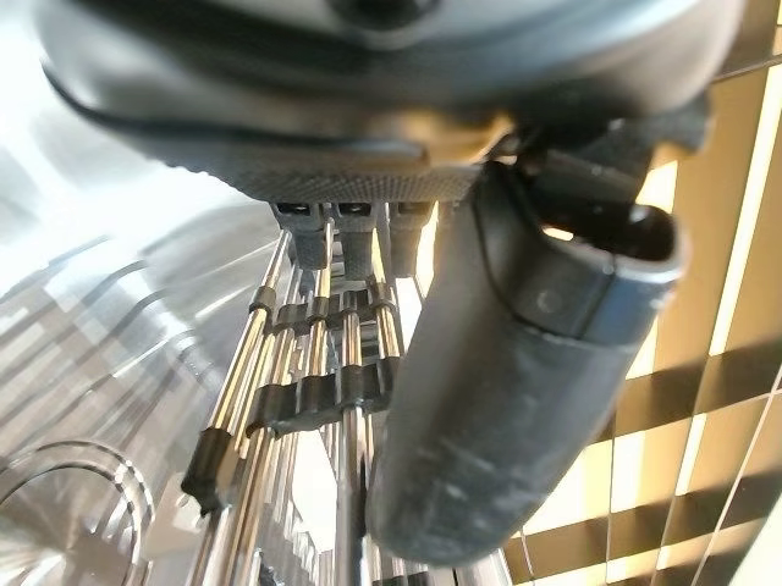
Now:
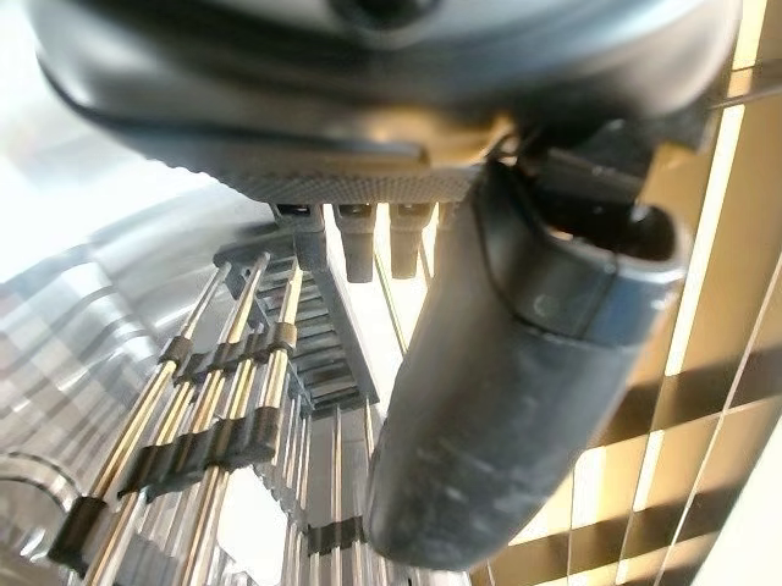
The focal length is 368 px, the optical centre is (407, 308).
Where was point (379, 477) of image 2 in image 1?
on the gripper
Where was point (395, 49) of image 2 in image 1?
on the gripper
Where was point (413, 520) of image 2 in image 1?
on the gripper
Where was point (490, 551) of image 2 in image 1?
on the gripper
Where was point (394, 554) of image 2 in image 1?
on the gripper
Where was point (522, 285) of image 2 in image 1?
on the gripper
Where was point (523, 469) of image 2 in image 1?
on the gripper
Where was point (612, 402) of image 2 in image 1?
on the gripper
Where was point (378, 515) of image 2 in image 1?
on the gripper
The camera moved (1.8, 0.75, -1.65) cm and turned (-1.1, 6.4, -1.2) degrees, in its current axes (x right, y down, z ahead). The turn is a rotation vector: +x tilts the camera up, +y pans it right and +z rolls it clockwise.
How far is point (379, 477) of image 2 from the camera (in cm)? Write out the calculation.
In image 1: it moves with the camera, so can't triangulate
Depth ≈ 7.4 cm
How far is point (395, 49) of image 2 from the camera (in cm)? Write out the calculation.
In image 1: it moves with the camera, so can't triangulate
Depth ≈ 4.4 cm
